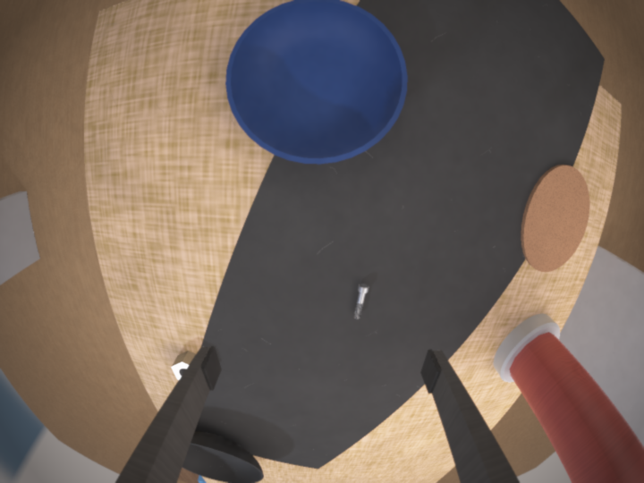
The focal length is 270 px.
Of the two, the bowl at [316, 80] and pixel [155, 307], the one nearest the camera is the bowl at [316, 80].
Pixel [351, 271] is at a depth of 194 mm.
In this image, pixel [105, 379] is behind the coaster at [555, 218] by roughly 1019 mm.
